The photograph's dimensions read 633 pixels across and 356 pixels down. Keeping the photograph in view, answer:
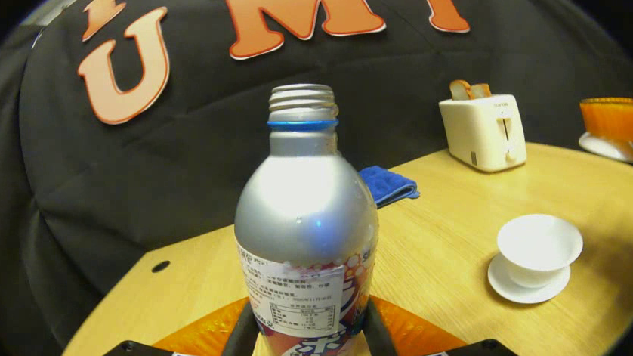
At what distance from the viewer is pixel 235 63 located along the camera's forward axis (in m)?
0.423

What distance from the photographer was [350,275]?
0.271ft

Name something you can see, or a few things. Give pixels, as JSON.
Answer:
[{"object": "white teacup", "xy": [539, 246]}, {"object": "uncapped silver water bottle", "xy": [307, 224]}]

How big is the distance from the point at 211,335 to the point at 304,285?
0.058 meters

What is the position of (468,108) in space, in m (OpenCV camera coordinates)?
(0.299, -0.162, 0.391)

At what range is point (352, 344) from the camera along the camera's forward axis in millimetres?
105

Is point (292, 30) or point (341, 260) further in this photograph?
point (292, 30)

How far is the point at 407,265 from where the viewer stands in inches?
9.49

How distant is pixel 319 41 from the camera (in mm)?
448

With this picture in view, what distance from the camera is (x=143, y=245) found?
51.3cm

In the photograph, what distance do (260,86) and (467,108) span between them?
416 millimetres

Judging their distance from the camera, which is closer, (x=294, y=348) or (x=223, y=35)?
(x=294, y=348)

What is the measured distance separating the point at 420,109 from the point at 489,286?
48.2 centimetres

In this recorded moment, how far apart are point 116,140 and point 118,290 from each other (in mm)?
395

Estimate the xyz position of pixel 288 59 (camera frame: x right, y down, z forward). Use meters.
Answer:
(-0.054, -0.282, 0.446)

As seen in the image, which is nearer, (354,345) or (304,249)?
(304,249)

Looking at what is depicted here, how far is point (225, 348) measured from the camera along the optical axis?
0.072 metres

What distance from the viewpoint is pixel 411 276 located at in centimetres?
22.2
